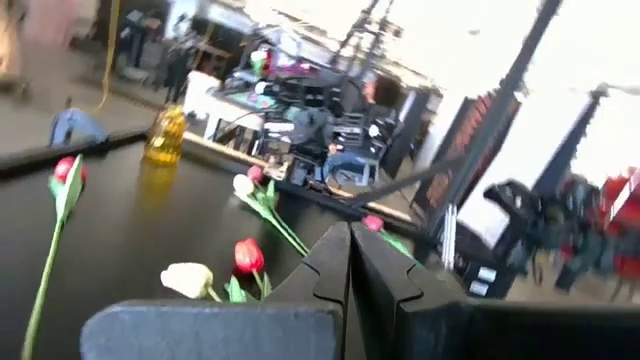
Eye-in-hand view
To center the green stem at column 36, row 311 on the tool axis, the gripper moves 240mm to the left and 130mm down.
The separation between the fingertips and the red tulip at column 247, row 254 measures 323mm.
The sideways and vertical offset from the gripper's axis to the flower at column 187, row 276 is 150mm to the left and 150mm down.
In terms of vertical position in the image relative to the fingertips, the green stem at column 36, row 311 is further down.
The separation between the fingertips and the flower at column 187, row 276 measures 281mm.
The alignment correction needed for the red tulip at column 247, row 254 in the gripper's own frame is 105mm to the left and 168mm down.
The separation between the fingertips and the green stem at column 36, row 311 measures 294mm.
